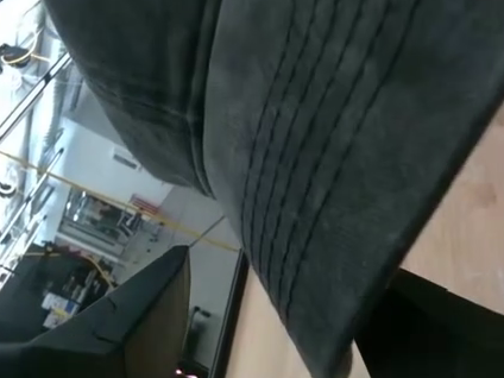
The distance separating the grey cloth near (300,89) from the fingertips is 0.051 m.
